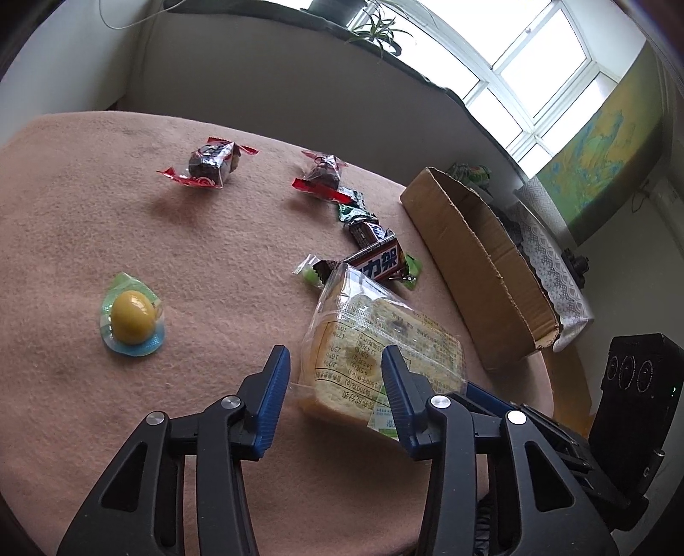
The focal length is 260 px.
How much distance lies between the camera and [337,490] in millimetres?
113

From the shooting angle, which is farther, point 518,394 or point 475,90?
point 475,90

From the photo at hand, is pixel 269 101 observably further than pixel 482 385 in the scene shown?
Yes

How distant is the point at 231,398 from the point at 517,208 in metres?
1.456

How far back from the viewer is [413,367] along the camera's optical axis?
139mm

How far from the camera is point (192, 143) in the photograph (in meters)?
0.208

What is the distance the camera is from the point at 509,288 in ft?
1.142

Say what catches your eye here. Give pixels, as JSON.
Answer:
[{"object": "wrapped bread slice", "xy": [380, 342]}, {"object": "pink-covered table", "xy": [106, 214]}]

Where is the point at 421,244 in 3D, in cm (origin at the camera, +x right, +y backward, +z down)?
(10.2, -30.6, -4.9)

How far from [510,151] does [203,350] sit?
2.469m

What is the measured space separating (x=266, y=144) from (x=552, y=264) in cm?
126.1

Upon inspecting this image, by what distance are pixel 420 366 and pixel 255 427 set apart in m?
0.102

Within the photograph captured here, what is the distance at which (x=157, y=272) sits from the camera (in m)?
0.133

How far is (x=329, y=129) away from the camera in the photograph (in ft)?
2.238

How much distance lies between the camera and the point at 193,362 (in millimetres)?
118

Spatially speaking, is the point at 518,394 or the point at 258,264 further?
the point at 518,394

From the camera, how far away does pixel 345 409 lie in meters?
0.115

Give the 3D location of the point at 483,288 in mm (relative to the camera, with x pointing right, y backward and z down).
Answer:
(146, -234, 4)
